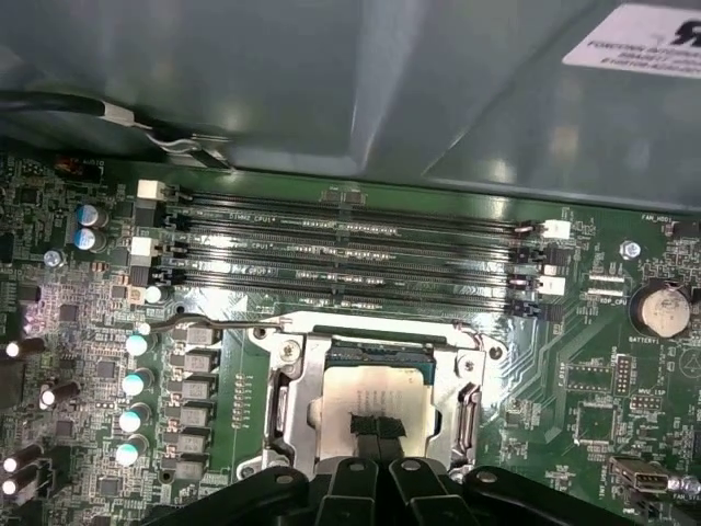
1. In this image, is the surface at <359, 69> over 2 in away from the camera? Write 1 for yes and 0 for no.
1
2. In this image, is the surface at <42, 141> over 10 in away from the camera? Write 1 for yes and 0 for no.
0
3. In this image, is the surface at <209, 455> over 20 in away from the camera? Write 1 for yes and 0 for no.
0
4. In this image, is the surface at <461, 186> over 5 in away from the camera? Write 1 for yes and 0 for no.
1
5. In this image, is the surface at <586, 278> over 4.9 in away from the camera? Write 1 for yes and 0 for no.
1
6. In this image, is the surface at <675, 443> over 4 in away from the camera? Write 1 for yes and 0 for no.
1
